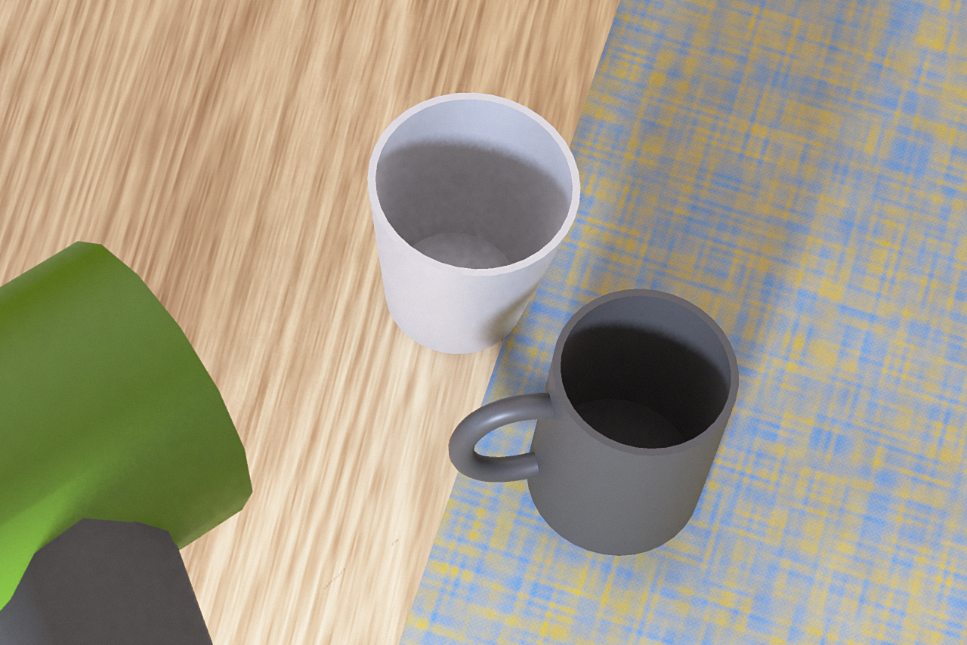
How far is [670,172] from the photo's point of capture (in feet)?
4.145

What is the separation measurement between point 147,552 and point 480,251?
603 millimetres

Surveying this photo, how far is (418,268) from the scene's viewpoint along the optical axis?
1139mm

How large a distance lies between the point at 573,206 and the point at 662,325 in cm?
5.7

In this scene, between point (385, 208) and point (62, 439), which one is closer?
point (62, 439)

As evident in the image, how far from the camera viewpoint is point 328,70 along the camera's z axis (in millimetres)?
1273

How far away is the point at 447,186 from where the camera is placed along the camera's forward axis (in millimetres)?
1210

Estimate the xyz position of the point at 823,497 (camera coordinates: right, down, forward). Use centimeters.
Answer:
(13.6, 7.0, 119.7)

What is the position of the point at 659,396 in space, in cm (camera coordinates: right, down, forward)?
(7.0, 2.9, 119.2)

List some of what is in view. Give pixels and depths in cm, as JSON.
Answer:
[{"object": "mug", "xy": [629, 396], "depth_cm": 120.2}]

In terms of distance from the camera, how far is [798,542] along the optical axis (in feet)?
3.894

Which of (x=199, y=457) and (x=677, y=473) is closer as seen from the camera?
(x=199, y=457)

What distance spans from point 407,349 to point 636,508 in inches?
5.15

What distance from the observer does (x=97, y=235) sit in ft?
4.017

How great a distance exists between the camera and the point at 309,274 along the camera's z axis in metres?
1.225

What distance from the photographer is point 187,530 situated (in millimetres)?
654

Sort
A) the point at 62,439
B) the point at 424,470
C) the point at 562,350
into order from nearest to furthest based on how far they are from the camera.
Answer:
the point at 62,439, the point at 562,350, the point at 424,470

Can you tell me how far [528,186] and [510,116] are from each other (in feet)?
0.115
